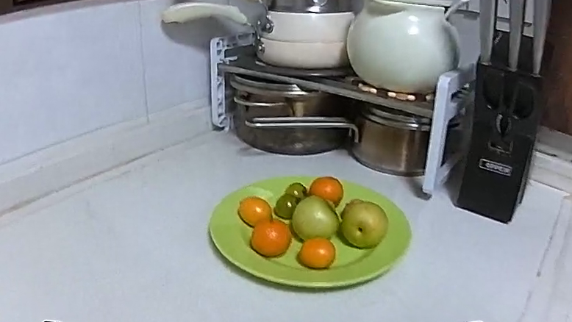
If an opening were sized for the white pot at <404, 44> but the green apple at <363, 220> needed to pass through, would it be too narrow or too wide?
too wide

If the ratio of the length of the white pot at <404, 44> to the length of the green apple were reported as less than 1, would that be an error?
yes

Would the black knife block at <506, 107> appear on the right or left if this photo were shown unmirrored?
right

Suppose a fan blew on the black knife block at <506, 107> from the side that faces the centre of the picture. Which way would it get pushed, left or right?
right

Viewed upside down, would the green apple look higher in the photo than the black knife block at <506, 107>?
yes

